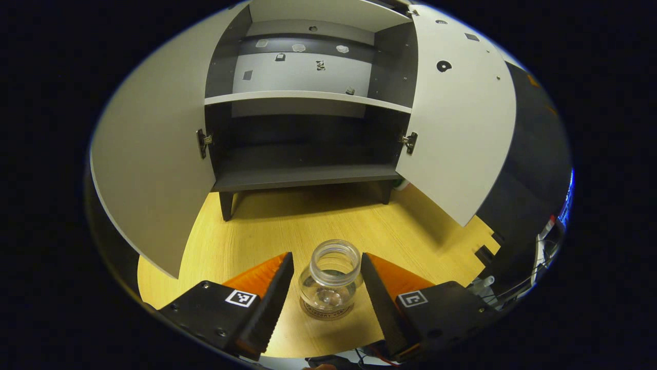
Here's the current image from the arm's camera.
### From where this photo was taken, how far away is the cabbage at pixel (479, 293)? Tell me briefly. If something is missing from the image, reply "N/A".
N/A

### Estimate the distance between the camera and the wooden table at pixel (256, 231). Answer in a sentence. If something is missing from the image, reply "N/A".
From the lens, the wooden table at pixel (256, 231) is about 0.347 m away.

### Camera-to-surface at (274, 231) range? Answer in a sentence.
The z-distance from the camera to the surface at (274, 231) is 0.355 m.

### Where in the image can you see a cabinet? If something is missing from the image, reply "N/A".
(308, 97)

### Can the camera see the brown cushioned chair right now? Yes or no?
No.

